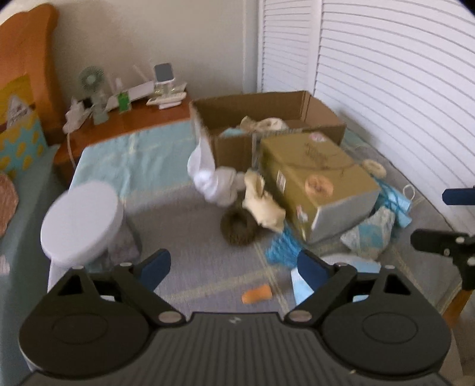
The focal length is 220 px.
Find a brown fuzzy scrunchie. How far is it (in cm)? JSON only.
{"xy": [240, 227], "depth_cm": 23.8}
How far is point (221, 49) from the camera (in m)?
0.79
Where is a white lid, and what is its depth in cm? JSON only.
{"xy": [80, 225], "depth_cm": 16.2}
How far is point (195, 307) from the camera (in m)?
0.18
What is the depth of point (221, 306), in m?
0.18
